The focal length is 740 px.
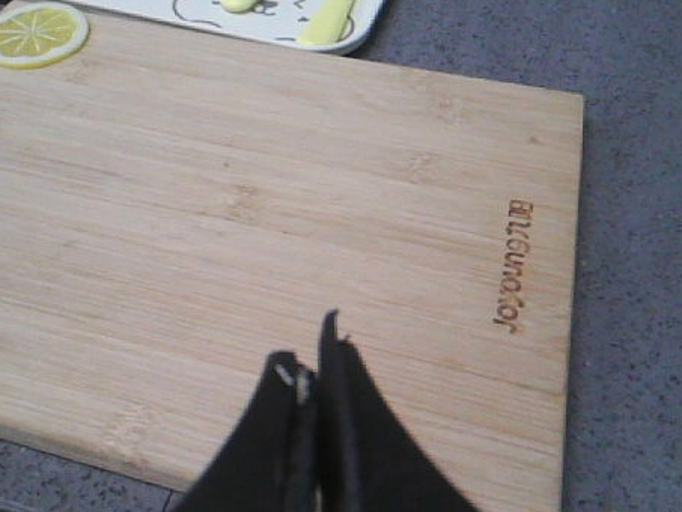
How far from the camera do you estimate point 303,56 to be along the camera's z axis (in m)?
0.396

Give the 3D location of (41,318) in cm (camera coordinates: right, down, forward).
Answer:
(-11.6, 2.4, 28.6)

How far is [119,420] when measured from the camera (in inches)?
10.28

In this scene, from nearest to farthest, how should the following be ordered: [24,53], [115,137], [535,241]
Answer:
[535,241]
[115,137]
[24,53]

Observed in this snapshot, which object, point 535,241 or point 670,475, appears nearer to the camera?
point 670,475

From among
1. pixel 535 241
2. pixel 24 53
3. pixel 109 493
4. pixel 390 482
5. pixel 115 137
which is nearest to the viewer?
pixel 390 482

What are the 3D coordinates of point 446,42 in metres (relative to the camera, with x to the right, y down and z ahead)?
(0.063, -0.126, 0.437)

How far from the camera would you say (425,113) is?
1.209 ft

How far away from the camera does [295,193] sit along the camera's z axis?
1.089ft

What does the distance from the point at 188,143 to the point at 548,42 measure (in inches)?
8.94

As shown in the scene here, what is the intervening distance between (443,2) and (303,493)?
1.421ft

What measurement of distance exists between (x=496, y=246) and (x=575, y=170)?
0.063 meters

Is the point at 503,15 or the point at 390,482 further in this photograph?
the point at 503,15

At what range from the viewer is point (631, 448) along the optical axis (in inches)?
11.05

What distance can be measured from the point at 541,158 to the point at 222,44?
18.1cm

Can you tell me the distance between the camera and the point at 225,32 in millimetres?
410

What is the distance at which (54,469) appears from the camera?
0.266 m

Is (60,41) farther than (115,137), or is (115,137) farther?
(60,41)

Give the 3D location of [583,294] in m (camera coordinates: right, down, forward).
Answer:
(0.102, 0.016, 0.323)

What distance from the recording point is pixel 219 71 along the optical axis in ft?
1.268

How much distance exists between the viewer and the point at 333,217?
1.061ft

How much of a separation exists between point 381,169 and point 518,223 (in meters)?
0.066

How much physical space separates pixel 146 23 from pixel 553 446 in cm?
30.7
